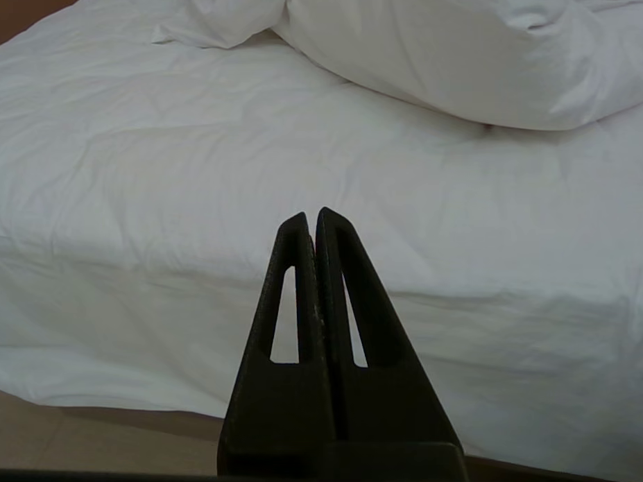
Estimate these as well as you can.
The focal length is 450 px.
From where the picture was taken, the surface at <153, 463> is about 30.8 in away.
From where the picture was taken, the surface at <621, 290> is about 15.2 in away.
From where the picture was taken, the surface at <70, 248> is about 16.9 in away.
From where the picture was taken, the surface at <199, 411> is about 20.7 in away.
From where the picture was taken, the surface at <554, 410> is about 17.6 in away.
